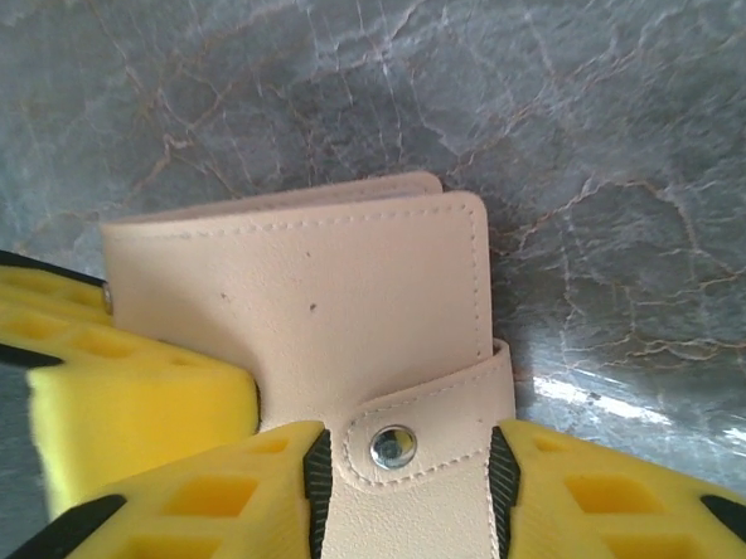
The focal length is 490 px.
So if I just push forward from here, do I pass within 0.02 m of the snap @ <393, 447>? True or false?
True.
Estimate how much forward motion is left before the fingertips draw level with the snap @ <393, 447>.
0.6 cm.
